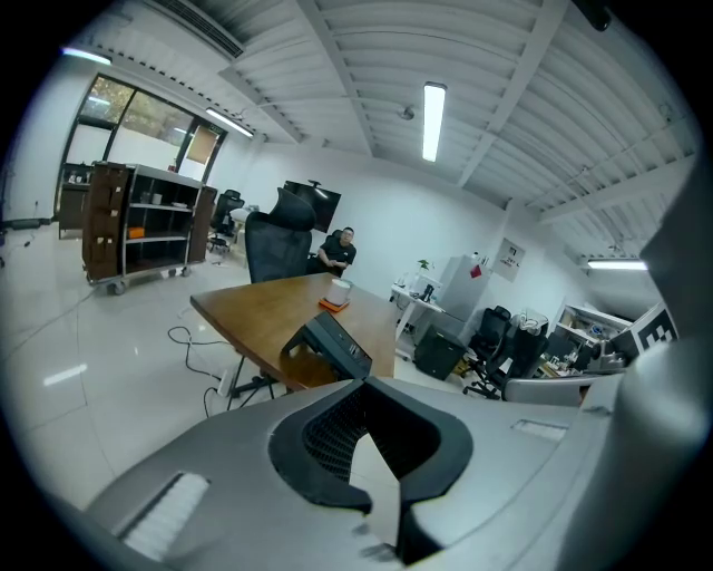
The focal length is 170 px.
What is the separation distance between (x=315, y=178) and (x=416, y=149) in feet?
5.75

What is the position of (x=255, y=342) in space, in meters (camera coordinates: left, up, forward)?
(0.229, -0.125, 0.328)

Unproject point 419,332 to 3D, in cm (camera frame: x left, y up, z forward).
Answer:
(-80.7, -62.6, 215.0)

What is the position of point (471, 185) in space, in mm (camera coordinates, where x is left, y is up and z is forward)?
(-1745, 1567, 2102)

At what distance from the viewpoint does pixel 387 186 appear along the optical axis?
241.6 cm

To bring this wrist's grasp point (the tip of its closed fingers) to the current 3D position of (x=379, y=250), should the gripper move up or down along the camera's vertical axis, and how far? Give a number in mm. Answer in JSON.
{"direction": "up", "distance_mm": 604}

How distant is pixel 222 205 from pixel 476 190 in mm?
4026

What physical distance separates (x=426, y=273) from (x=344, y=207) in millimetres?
1653

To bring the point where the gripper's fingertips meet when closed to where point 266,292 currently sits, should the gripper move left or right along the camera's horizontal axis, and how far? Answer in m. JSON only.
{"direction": "left", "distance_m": 0.339}

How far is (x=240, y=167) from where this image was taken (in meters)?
2.93

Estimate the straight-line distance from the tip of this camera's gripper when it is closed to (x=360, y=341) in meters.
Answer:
0.44

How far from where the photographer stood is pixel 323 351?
0.31 meters

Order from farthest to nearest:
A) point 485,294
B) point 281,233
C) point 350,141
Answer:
point 350,141
point 485,294
point 281,233

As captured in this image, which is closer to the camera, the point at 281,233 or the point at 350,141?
the point at 281,233

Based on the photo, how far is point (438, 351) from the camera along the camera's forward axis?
1.60m

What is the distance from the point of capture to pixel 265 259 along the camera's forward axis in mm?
655

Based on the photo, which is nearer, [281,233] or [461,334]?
[281,233]

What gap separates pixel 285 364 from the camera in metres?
0.32

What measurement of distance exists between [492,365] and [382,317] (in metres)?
1.48

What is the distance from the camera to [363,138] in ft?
6.55

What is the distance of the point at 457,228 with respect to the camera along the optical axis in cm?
220.9

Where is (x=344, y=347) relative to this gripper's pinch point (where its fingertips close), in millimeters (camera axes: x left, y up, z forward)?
(40, -83, 253)

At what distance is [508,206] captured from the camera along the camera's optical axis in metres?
1.92

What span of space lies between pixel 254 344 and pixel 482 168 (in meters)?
2.92

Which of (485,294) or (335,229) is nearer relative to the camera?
(485,294)

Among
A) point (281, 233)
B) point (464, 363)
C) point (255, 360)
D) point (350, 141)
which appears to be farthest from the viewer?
point (350, 141)

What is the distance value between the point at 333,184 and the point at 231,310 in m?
2.88
